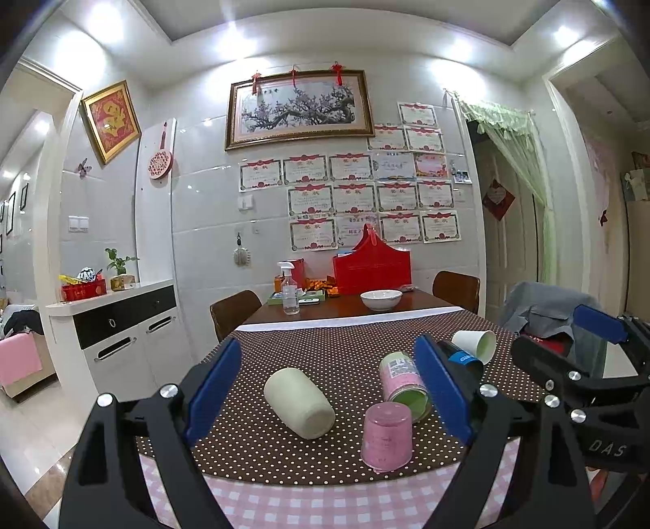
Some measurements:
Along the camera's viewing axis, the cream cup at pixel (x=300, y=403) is 11.7 in out.
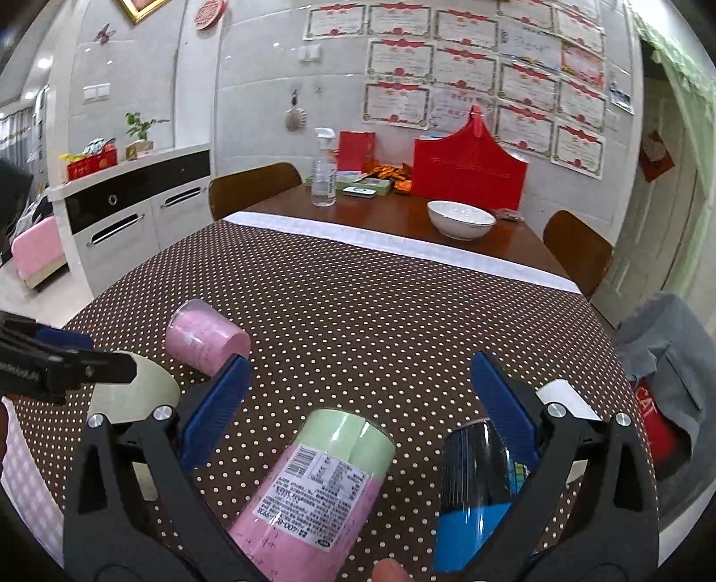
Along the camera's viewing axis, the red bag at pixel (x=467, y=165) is 33.2 in out.
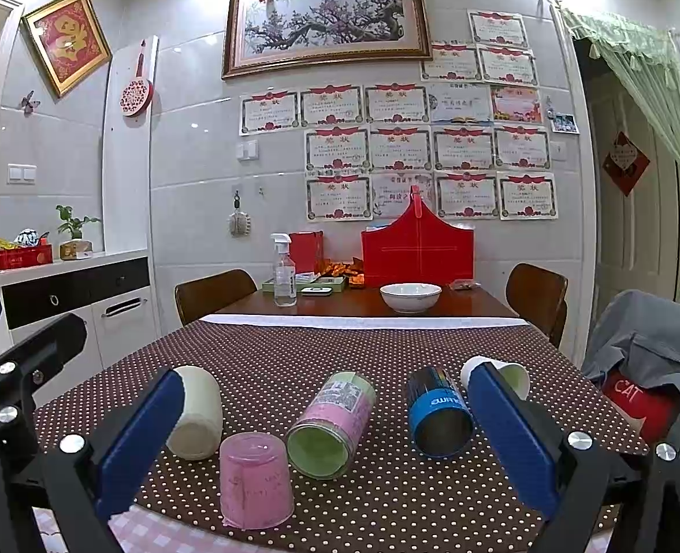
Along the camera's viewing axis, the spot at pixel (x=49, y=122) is 46.2 in out.
